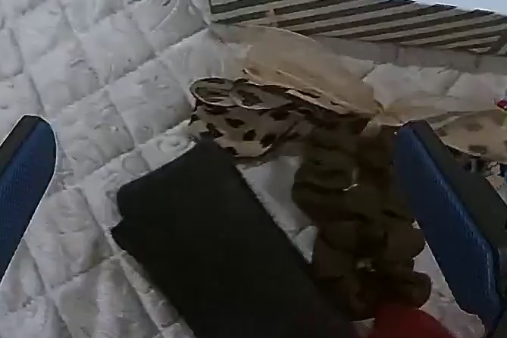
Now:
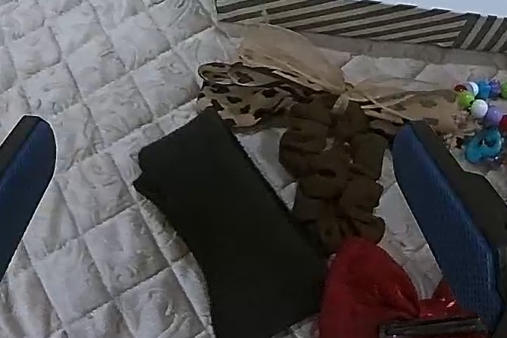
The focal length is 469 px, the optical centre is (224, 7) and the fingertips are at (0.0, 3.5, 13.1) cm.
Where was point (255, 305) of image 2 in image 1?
out of view
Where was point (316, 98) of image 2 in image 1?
[340, 122]
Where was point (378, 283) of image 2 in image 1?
out of view
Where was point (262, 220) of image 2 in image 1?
[275, 276]
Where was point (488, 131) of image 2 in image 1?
out of view
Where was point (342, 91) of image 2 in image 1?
[372, 114]
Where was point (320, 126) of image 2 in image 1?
[346, 158]
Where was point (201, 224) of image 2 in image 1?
[198, 279]
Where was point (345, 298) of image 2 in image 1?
out of view
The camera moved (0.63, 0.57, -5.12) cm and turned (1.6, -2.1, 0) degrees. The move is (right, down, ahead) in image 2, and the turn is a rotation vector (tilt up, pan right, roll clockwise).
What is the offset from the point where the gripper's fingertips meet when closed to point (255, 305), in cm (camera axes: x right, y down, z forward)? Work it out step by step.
In image 1: out of view, so can't triangulate
Estimated depth ≈ 15.3 cm
Right of the camera ≈ 1.2 cm
Down from the camera ≈ 11.4 cm
From the fingertips = (right, down, depth) - fingertips = (1.2, 11.4, 15.3) - (0.0, 3.5, 13.1) = (1.2, 7.9, 2.2) cm
Would the fingertips close on that exact spot? no
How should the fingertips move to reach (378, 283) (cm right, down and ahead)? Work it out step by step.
In image 1: out of view, so can't triangulate
Estimated depth ≈ 15.3 cm
Right of the camera ≈ 6.0 cm
Down from the camera ≈ 10.8 cm
From the fingertips = (right, down, depth) - fingertips = (6.0, 10.8, 15.3) - (0.0, 3.5, 13.1) = (6.0, 7.3, 2.2) cm
Would the fingertips close on that exact spot? no
